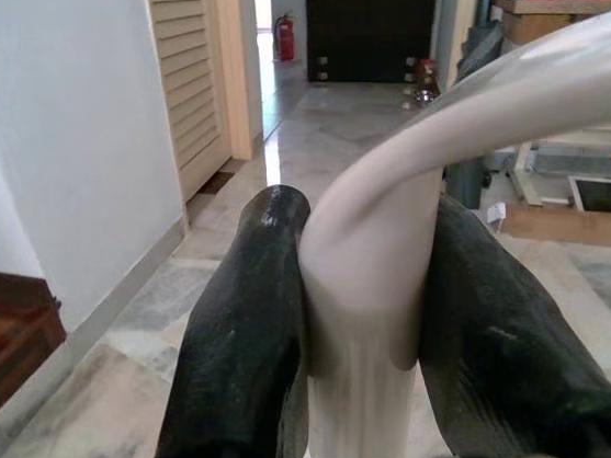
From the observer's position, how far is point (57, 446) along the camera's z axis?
0.847 meters

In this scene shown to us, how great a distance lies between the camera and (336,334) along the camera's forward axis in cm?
7.1

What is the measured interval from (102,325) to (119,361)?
0.114 m

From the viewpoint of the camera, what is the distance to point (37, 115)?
0.828 metres

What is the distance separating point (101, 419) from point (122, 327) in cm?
26.3

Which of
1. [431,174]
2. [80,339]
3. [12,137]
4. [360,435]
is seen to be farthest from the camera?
[80,339]

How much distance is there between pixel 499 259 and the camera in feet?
0.230

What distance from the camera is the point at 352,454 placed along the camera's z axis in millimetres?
94

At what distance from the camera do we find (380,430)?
0.092 metres

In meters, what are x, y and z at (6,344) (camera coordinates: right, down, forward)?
(-0.562, 0.217, 0.826)

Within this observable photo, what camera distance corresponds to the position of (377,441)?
0.309ft

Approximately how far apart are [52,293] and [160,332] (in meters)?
0.280

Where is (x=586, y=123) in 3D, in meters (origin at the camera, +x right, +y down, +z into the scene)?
(0.039, -0.015, 0.060)

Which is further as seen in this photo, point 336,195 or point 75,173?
point 75,173

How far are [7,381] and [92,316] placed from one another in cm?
23.8

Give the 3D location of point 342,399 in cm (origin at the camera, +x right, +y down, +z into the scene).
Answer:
(0.7, 3.1, 8.1)

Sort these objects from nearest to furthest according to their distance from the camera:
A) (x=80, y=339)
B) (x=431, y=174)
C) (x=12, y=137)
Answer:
(x=431, y=174)
(x=12, y=137)
(x=80, y=339)

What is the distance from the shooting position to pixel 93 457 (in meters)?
0.831

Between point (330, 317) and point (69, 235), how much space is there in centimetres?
101.0

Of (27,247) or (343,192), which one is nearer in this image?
(343,192)

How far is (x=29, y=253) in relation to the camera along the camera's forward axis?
860mm

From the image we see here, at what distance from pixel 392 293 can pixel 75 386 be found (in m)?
1.081

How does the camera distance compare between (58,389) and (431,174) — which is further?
(58,389)
